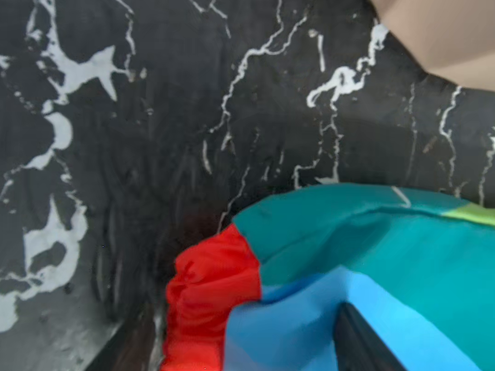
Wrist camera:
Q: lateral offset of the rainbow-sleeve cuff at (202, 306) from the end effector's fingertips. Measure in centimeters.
1.2 cm left
